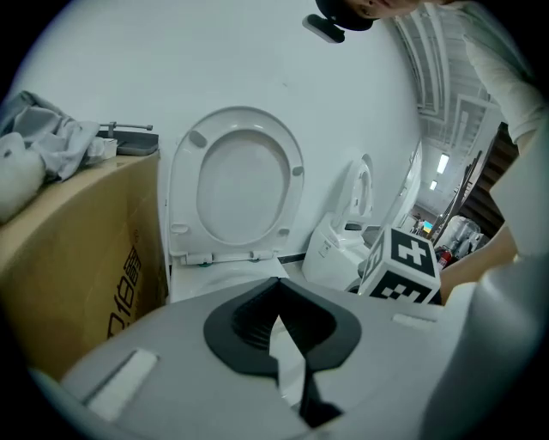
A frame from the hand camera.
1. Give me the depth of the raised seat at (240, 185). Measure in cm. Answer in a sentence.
The distance from the camera to the raised seat at (240, 185) is 31.1 cm.
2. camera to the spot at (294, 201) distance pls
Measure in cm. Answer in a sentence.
The distance from the camera to the spot at (294, 201) is 39.3 cm.
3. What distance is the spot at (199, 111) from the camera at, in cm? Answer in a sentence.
The spot at (199, 111) is at a depth of 32.2 cm.
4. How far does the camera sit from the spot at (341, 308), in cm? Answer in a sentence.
The range from the camera to the spot at (341, 308) is 6.0 cm.
